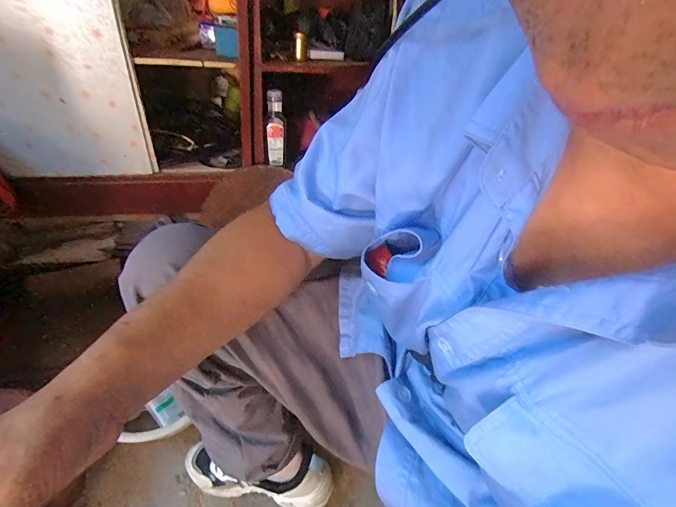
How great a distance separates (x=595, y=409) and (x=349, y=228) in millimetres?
224

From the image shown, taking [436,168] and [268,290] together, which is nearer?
[436,168]

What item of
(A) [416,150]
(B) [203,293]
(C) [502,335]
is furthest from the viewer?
(B) [203,293]

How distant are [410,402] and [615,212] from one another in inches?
9.24

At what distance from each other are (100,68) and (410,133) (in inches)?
34.29

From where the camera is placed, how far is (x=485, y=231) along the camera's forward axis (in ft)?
0.78

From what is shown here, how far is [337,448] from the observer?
1.318 ft

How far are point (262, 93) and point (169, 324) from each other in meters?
0.84

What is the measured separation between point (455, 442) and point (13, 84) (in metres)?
1.03

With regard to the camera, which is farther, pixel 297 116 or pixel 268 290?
pixel 297 116

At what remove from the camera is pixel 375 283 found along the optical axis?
31.4 centimetres

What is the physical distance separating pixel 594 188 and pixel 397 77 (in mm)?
144

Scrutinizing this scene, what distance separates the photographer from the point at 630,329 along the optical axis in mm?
148

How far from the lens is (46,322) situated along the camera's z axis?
0.87 metres

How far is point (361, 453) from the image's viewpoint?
15.66 inches

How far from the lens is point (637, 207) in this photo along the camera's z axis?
0.566 ft

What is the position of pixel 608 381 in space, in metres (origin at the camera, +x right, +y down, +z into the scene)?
(0.128, 0.060, 0.172)

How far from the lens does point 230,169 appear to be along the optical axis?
1051 millimetres

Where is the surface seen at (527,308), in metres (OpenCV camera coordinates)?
(0.094, 0.027, 0.181)

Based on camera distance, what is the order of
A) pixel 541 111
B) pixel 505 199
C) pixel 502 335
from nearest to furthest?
pixel 541 111 < pixel 505 199 < pixel 502 335

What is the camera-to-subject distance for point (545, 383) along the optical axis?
194 mm

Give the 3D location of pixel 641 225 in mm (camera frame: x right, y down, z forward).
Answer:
(144, -13, 172)

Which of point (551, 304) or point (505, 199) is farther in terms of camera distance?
point (505, 199)
